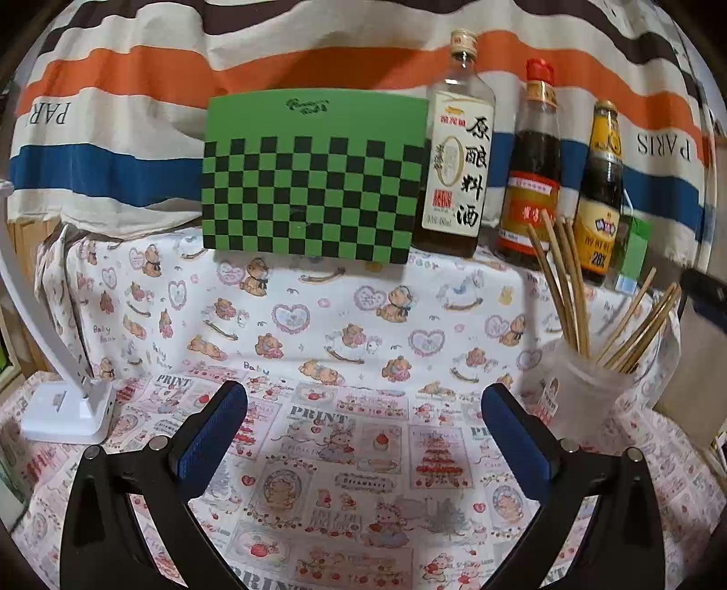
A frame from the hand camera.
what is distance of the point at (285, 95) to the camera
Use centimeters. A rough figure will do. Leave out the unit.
16
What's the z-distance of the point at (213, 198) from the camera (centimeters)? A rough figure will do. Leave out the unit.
19
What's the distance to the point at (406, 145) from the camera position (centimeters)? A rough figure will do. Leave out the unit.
18
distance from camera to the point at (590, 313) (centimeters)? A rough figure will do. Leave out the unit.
25
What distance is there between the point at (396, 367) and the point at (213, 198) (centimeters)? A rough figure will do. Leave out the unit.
24
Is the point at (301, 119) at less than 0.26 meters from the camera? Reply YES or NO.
YES.
